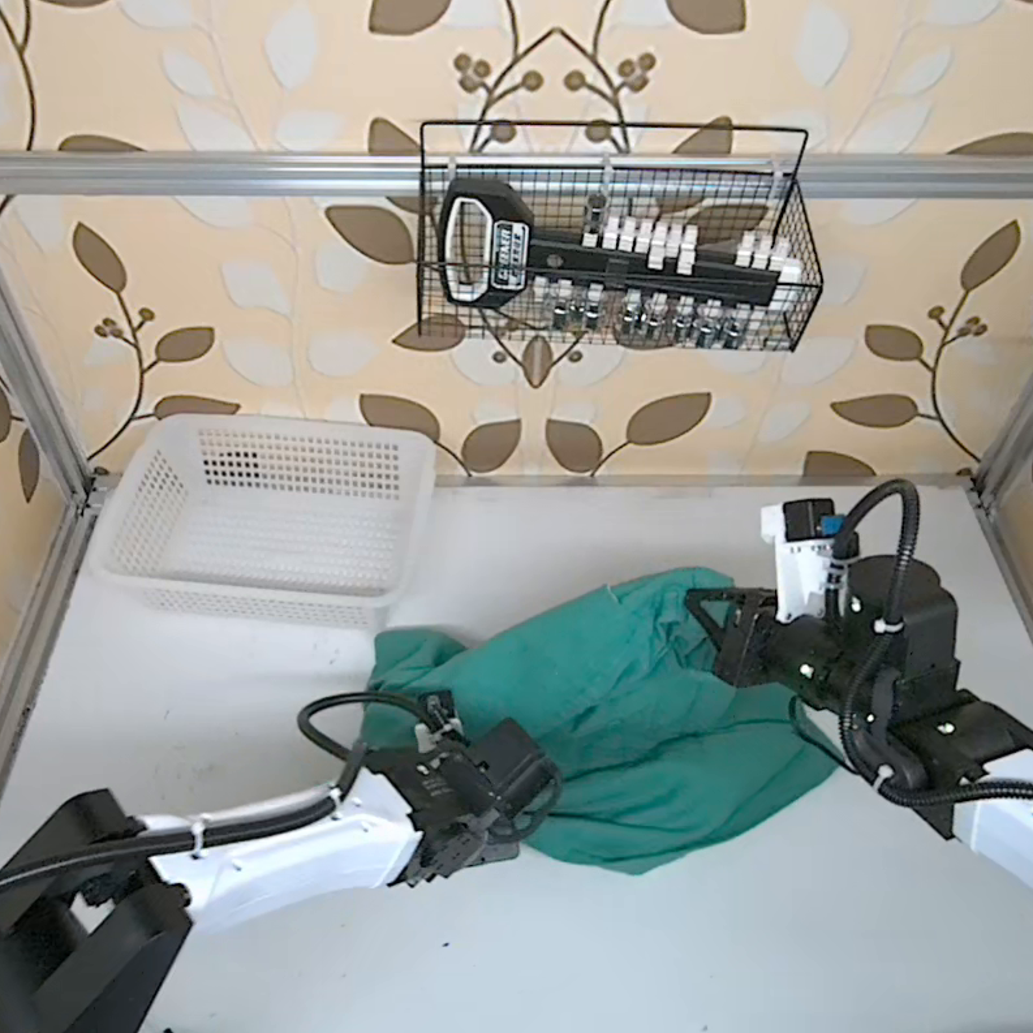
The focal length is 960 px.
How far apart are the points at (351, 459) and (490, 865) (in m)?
0.557
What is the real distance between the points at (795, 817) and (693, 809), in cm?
10.9
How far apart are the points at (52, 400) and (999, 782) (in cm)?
107.4
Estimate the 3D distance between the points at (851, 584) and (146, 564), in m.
0.783
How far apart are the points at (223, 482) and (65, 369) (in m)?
0.223
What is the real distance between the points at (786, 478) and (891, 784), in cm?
68.7
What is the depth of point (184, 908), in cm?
45.9
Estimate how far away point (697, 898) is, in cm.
90.2
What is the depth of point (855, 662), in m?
0.643
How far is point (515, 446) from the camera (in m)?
1.229
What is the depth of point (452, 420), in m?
1.193
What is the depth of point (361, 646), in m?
1.046
